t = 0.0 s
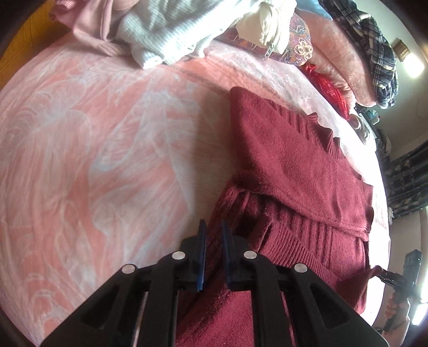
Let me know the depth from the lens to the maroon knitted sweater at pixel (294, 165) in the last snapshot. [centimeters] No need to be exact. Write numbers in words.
twenty-two centimetres
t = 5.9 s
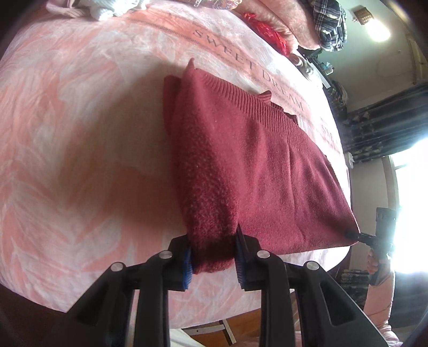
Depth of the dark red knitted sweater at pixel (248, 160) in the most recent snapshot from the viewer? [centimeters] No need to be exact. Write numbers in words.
nineteen centimetres
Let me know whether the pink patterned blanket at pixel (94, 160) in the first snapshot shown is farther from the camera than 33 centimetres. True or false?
false
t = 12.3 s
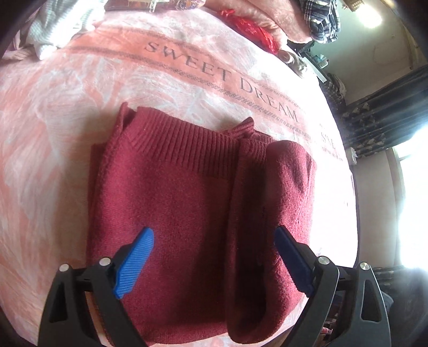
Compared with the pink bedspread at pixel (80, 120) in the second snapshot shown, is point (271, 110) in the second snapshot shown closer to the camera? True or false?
false
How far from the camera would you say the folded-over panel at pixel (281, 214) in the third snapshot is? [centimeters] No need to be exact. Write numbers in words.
fifteen centimetres
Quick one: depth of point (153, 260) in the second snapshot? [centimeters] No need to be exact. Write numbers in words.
seven centimetres
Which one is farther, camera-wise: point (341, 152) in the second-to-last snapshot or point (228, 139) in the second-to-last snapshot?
point (341, 152) in the second-to-last snapshot
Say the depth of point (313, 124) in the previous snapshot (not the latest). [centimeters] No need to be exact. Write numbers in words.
forty-nine centimetres
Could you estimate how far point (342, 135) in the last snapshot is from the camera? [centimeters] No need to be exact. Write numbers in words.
one hundred eighty-three centimetres
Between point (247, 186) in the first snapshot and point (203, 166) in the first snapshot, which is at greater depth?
point (203, 166) in the first snapshot
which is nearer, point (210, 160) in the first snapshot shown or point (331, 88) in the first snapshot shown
point (210, 160) in the first snapshot shown
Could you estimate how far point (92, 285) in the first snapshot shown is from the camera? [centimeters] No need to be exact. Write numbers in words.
ten centimetres
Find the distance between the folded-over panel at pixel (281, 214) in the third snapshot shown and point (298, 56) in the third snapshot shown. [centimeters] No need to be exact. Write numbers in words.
eighty-one centimetres
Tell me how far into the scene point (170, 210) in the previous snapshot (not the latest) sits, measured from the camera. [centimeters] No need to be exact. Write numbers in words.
nineteen centimetres
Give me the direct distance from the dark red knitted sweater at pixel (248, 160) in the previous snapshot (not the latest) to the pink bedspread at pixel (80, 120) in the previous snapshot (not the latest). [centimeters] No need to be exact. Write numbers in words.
twenty-two centimetres
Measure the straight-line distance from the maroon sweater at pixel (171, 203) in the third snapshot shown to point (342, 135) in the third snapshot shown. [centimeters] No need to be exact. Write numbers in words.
two hundred sixty-six centimetres
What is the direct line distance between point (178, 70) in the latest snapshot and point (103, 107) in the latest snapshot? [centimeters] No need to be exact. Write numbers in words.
fifteen centimetres
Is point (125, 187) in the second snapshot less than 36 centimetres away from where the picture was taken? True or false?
true
